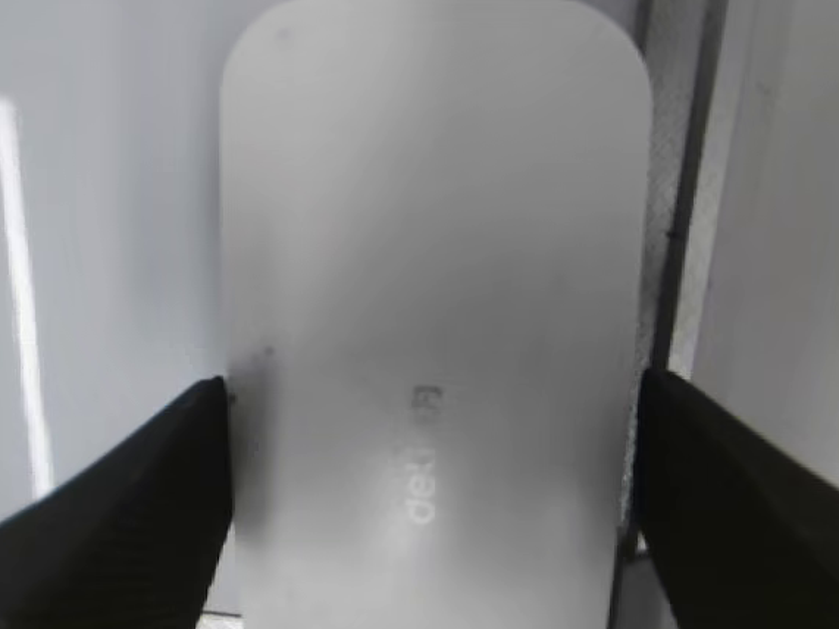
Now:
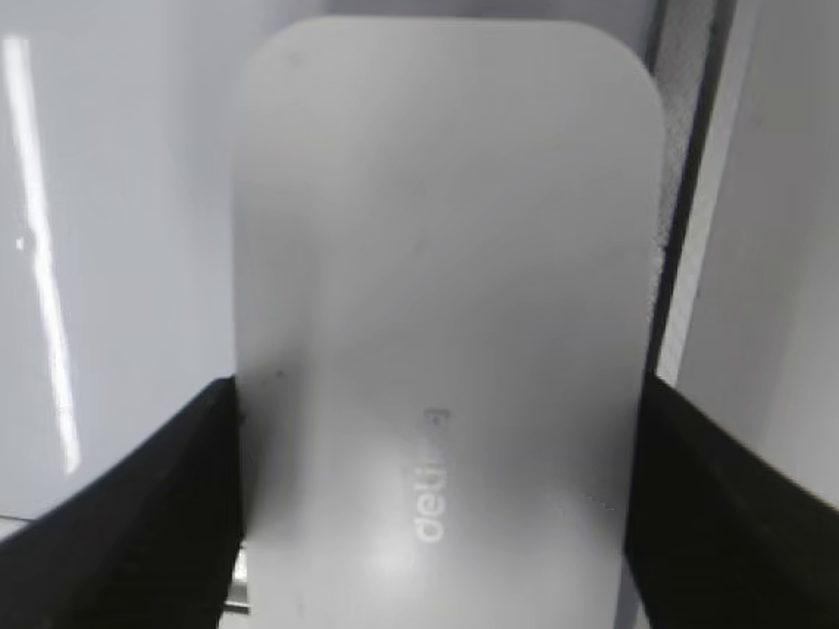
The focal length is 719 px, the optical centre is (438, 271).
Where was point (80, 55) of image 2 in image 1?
[11, 33]
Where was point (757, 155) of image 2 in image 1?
[766, 125]
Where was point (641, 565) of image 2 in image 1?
on the gripper
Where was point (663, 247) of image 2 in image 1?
[666, 232]
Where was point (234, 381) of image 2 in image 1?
on the gripper
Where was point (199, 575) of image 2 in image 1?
on the gripper
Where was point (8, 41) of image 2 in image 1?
out of view
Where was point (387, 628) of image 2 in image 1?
out of view
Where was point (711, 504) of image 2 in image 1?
on the gripper
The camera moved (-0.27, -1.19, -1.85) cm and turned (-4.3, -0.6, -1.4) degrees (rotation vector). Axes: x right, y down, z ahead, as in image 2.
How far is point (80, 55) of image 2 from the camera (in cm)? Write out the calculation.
In image 1: (11, 33)
Lens distortion: small
Without the rotation = (11, 33) rotated by (4.3, 0.6, 1.4) degrees = (16, -37)
Disparity in y = -37 − 55 = -92 px
Pixels from centre = -37 − 271 = -308 px
Depth = (focal length × move down − pixels from centre × move ahead) ÷ disparity = (719 × (-1.19) − (-308) × (-1.85)) ÷ (-92) = (-855.61 − 569.8) ÷ (-92) = -1425.41 ÷ (-92) = 15.5 cm
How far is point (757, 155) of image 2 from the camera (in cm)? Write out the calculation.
In image 1: (766, 125)
Lens distortion: small
Without the rotation = (766, 125) rotated by (4.3, 0.6, 1.4) degrees = (785, 75)
Disparity in y = 75 − 155 = -80 px
Pixels from centre = 75 − 271 = -196 px
Depth = (focal length × move down − pixels from centre × move ahead) ÷ disparity = (719 × (-1.19) − (-196) × (-1.85)) ÷ (-80) = (-855.61 − 362.6) ÷ (-80) = -1218.21 ÷ (-80) = 15.2 cm
